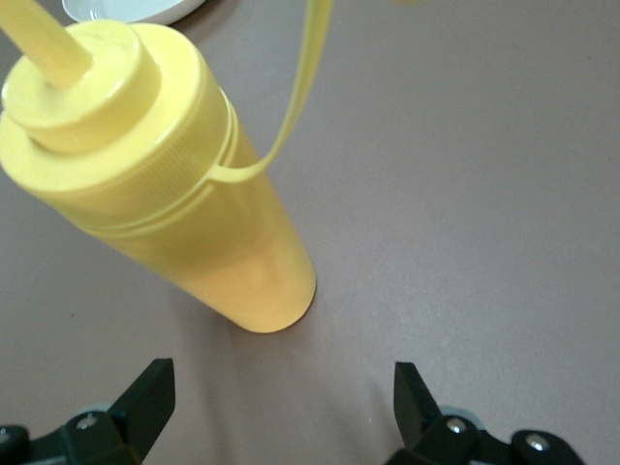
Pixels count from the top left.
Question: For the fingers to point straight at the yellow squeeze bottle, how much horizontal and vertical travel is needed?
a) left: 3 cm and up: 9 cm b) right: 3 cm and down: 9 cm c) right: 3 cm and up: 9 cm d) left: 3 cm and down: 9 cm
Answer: a

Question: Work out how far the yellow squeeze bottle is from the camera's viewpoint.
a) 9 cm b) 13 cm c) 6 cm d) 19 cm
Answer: a

